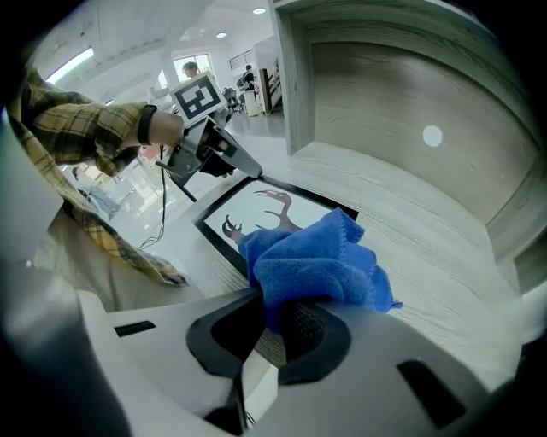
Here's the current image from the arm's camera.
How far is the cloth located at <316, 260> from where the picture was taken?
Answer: The cloth located at <316, 260> sits about 3 inches away.
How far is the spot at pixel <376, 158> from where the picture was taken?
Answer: The spot at pixel <376, 158> sits about 11 inches away.
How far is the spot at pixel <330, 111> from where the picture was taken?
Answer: The spot at pixel <330, 111> sits about 11 inches away.
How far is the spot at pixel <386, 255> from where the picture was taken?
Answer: The spot at pixel <386, 255> sits about 5 inches away.
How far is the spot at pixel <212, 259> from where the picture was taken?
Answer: The spot at pixel <212, 259> sits about 6 inches away.
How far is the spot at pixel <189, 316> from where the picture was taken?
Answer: The spot at pixel <189, 316> sits about 2 inches away.
